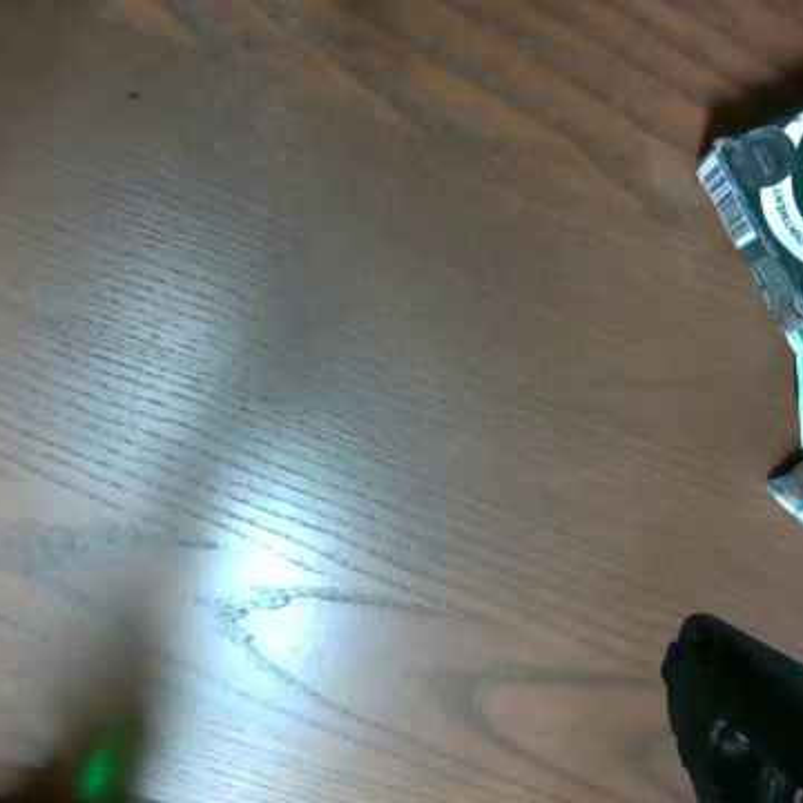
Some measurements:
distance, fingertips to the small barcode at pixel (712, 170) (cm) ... 21.7
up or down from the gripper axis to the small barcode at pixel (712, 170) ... up
